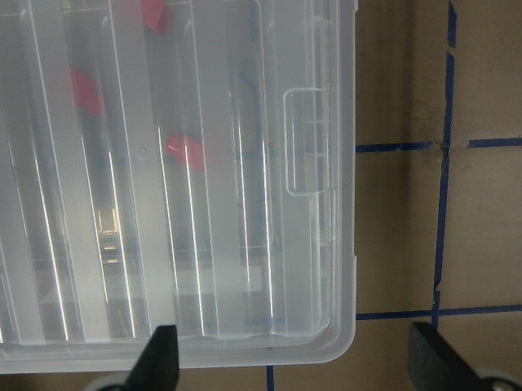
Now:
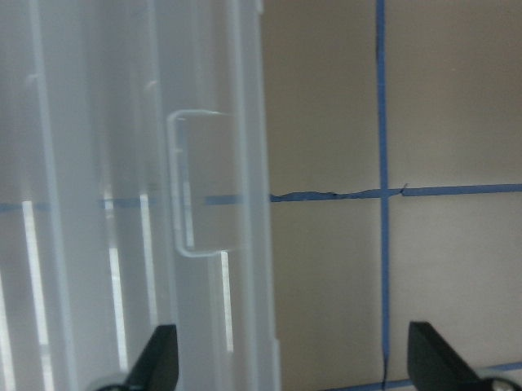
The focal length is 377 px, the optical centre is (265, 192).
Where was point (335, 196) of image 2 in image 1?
out of view
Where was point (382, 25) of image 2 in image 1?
out of view
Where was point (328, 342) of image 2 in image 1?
out of view
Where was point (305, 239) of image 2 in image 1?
out of view
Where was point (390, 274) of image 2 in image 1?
out of view
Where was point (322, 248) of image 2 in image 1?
out of view
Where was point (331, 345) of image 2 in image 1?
out of view
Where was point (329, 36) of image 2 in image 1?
out of view
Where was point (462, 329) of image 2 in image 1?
out of view
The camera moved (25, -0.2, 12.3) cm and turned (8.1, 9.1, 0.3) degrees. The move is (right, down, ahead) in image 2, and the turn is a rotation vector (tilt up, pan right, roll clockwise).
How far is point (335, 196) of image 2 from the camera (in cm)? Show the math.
In image 1: out of view, so can't triangulate
Depth by eye ≈ 43.0 cm
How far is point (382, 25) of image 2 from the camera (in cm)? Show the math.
In image 1: out of view, so can't triangulate
Depth by eye ≈ 42.2 cm
